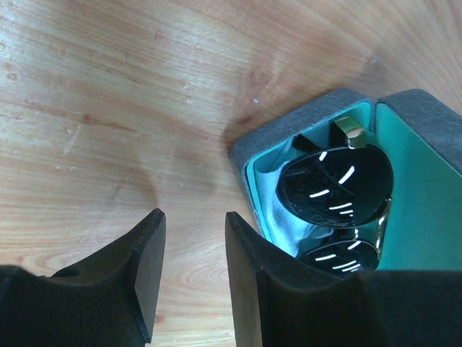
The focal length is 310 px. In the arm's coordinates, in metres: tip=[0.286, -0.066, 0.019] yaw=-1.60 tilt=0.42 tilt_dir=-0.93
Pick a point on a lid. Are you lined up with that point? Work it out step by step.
Lid: pixel (433, 188)
Going straight down, the gripper lands at: (187, 200)
Offset right in the picture ~ 0.079 m
Offset up in the picture ~ 0.031 m
Picture right, in the arm's axes = (cos(yaw), sin(yaw)) = (cos(-1.60), sin(-1.60)) = (-0.029, -1.000)
Picture up, in the arm's axes = (-sin(yaw), cos(yaw)) = (1.000, -0.029)
Move = offset right * picture right + offset up * picture up = 0.079 * (-0.029, -1.000) + 0.031 * (1.000, -0.029) = (0.029, -0.080) m
Target = tip + move = (0.286, -0.066) + (0.029, -0.080) = (0.315, -0.146) m
Distance to move = sqrt(0.029**2 + (-0.080)**2) = 0.085 m
Lined up (within 0.02 m)? 0.085 >= 0.02, so no
